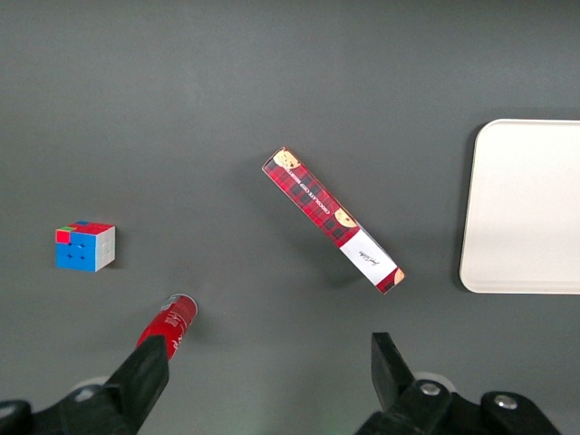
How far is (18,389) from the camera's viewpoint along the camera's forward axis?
1.946 feet

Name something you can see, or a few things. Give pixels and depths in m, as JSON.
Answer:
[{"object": "pale pink-beige tray", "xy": [526, 208], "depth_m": 0.530}, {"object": "colour cube", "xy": [86, 246], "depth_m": 0.488}, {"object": "red cookie box", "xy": [333, 219], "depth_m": 0.449}, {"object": "red can", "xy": [170, 323], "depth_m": 0.477}]

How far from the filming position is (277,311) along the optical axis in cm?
56.7

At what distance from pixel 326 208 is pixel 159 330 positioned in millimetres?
266

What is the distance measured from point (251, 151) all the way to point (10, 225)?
1.269 ft

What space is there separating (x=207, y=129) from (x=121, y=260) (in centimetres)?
24.5

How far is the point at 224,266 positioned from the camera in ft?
1.807

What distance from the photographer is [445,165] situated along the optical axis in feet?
1.703

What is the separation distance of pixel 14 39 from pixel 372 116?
50.3 centimetres

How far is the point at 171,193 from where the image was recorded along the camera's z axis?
1.726 feet

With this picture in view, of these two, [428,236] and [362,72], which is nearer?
[362,72]

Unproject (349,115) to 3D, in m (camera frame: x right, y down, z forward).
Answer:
(0.081, -0.153, 0.504)

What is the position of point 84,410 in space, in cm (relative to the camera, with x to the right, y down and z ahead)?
(-5.7, 5.2, 9.6)

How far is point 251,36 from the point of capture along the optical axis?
1.579 ft

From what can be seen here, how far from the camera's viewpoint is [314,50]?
1.592 feet

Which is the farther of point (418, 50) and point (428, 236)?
point (428, 236)

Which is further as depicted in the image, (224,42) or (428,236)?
(428,236)

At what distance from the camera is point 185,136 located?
50.9 centimetres
